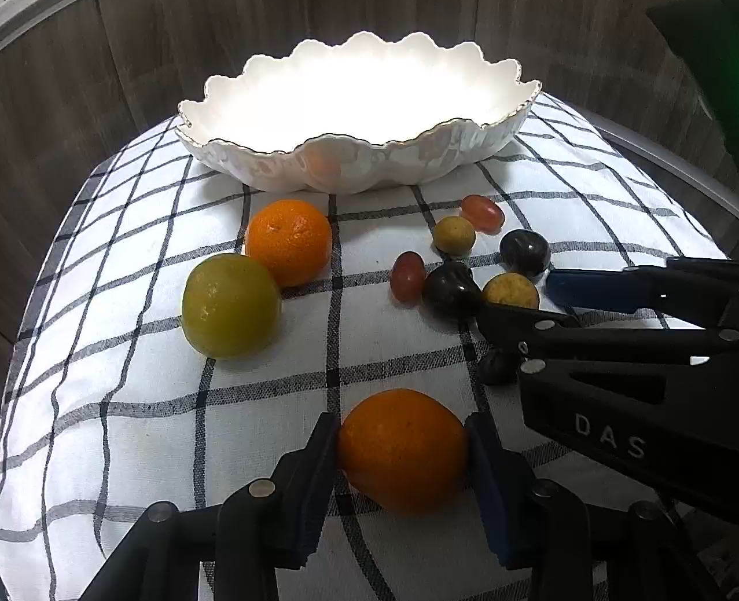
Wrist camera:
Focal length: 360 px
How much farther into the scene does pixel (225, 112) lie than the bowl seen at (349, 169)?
9.7cm farther.
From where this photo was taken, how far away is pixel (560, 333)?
Somewhere near 9.8cm.
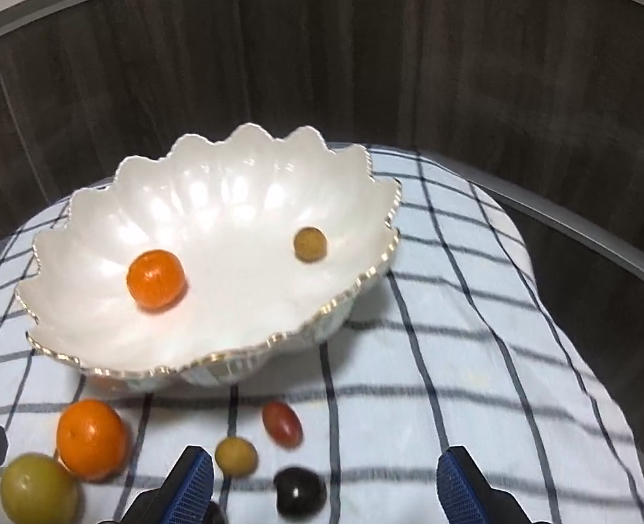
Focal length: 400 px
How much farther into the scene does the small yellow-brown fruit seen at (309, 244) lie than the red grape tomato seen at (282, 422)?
10.2cm farther.
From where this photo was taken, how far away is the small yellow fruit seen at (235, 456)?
Somewhere near 18.4cm.
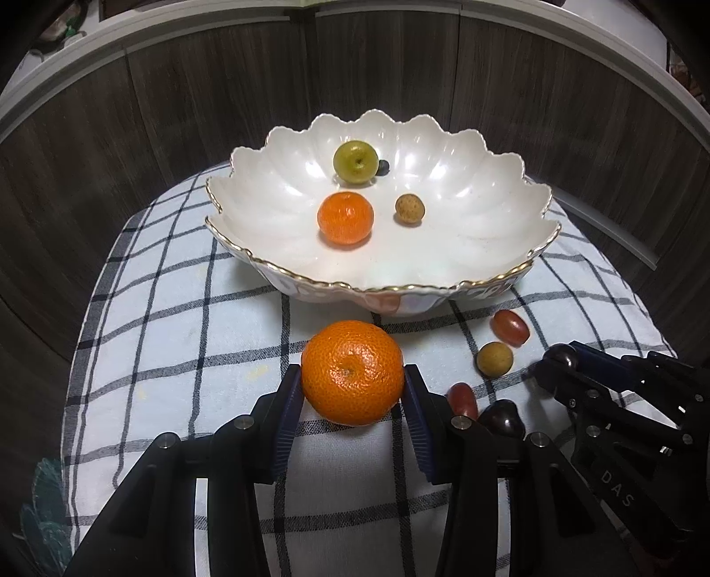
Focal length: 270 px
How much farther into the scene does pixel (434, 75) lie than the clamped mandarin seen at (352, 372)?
29.0cm farther.
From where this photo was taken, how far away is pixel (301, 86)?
Somewhere near 54.1cm.
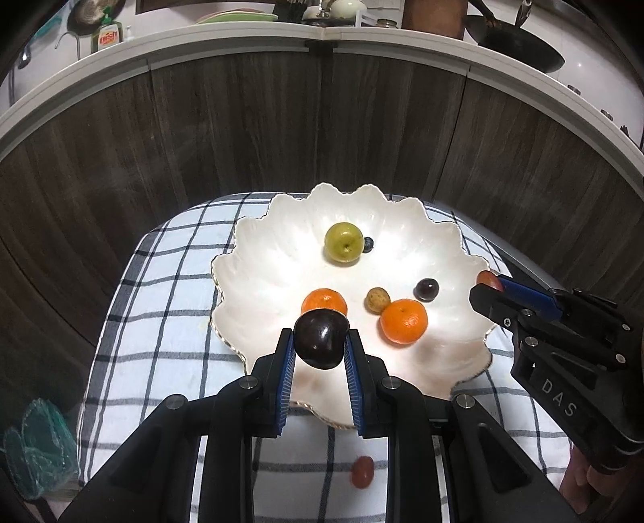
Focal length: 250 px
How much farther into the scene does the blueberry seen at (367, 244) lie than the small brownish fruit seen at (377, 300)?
6.9cm farther.
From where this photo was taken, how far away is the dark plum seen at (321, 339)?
Somewhere near 10.7cm.
